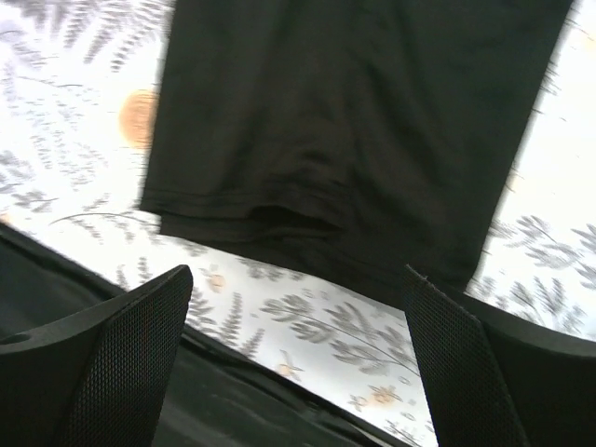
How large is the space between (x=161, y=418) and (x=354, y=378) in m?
0.144

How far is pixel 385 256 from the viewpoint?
21.3 centimetres

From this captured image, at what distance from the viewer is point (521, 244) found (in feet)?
0.655

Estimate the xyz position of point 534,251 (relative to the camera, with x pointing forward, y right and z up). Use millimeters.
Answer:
(199, 129, -13)

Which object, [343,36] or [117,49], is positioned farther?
[117,49]

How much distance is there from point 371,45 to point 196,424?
27.1 cm

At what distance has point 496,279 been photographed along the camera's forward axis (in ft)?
0.670

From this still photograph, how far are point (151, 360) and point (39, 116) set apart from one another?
235 mm

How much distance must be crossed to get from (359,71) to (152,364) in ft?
0.589

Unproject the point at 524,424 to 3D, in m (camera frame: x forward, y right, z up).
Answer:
(0.068, 0.042, -0.037)

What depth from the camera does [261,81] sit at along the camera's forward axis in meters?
0.218

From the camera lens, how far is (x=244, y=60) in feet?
0.719

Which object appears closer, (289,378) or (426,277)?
(426,277)

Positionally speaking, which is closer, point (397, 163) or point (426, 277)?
point (426, 277)

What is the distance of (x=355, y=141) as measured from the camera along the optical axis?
21.0 centimetres

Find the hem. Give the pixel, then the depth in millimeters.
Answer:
(205,207), 228 millimeters

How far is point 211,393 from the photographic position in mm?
251

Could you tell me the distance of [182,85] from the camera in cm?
22.9
